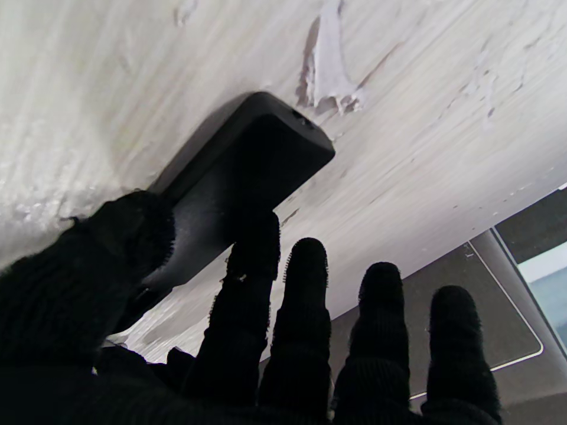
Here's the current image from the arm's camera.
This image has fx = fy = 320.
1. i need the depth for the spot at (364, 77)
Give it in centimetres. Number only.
10.4
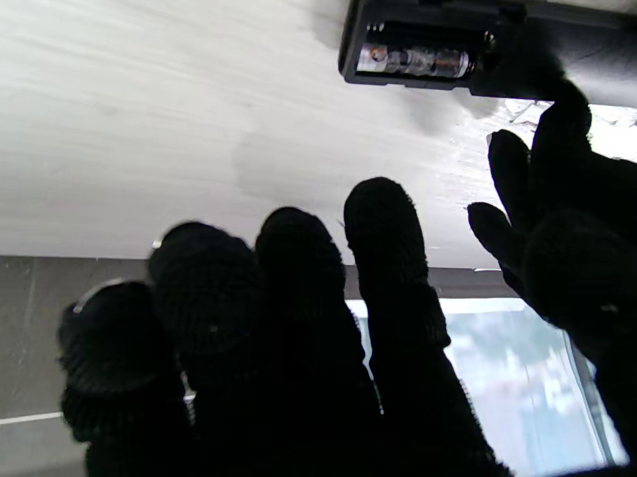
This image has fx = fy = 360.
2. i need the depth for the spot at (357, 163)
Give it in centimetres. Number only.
22.8
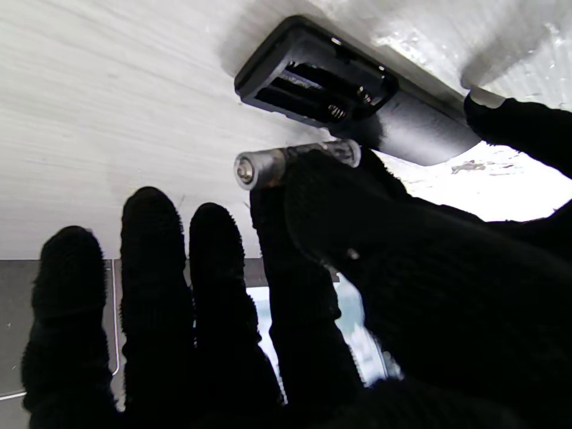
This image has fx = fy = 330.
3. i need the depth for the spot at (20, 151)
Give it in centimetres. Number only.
14.1
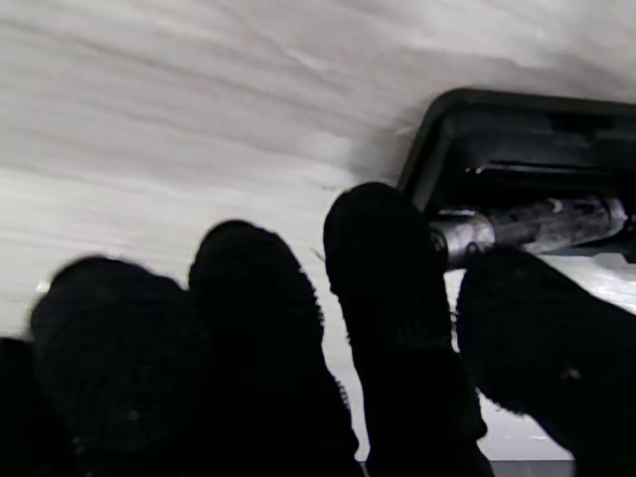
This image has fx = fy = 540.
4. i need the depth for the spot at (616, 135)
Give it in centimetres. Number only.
9.3
